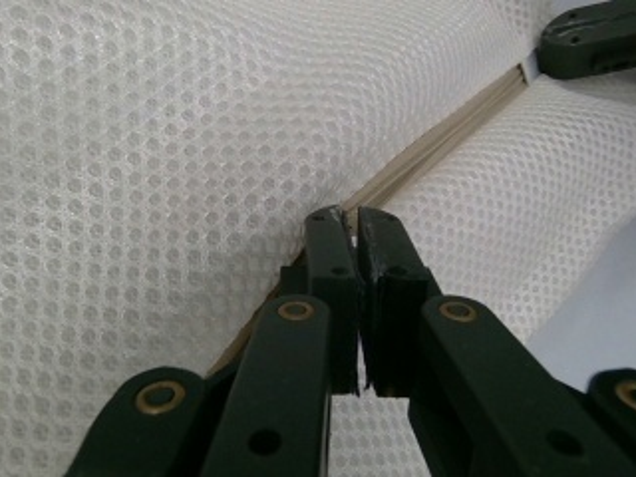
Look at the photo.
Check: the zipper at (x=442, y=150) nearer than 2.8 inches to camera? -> Nope.
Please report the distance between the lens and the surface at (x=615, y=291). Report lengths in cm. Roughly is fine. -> 20 centimeters.
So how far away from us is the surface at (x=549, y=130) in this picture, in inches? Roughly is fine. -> 7 inches.
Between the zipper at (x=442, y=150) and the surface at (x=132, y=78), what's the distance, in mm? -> 100 millimeters.
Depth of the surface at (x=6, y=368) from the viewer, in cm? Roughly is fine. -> 8 centimeters.
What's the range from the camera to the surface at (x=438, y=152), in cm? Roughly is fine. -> 15 centimeters.
